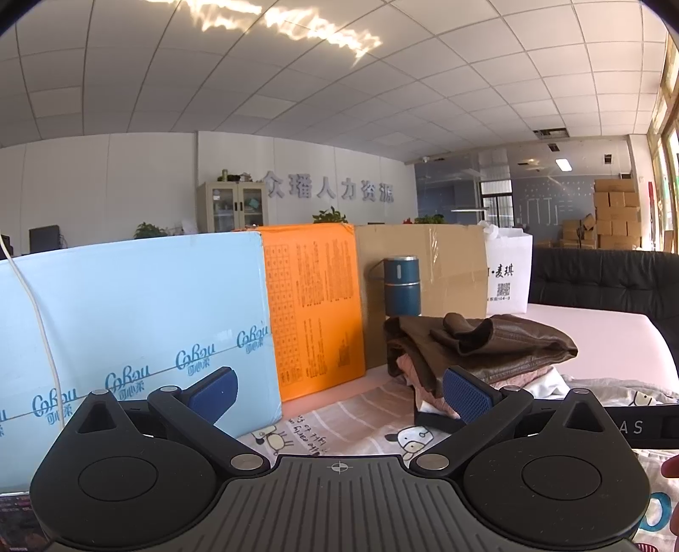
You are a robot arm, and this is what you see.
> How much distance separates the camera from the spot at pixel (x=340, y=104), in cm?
327 centimeters.
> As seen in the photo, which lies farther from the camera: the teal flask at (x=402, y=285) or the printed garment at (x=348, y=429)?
The teal flask.
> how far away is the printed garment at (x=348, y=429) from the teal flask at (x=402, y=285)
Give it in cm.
26 centimeters.
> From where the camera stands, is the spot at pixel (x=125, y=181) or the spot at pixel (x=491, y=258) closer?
The spot at pixel (x=491, y=258).
